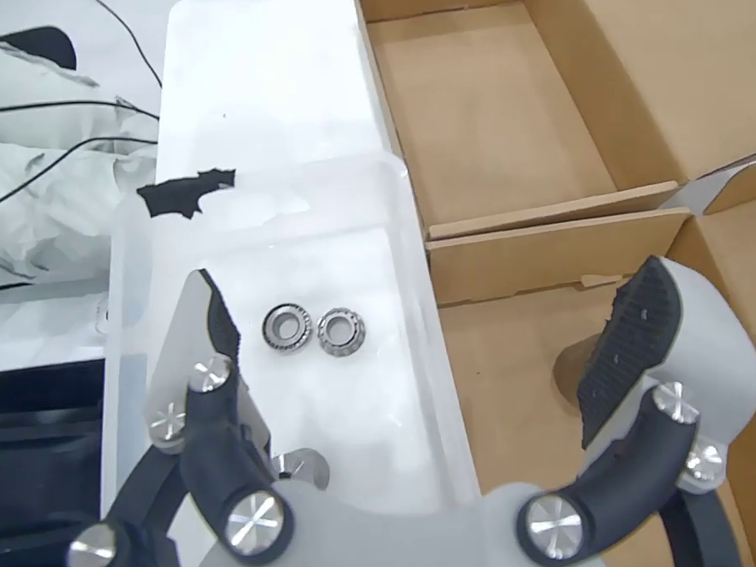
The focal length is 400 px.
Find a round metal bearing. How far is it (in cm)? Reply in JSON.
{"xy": [286, 327], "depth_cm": 32.0}
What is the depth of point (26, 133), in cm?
52.3
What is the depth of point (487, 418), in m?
0.298
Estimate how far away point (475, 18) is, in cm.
45.3
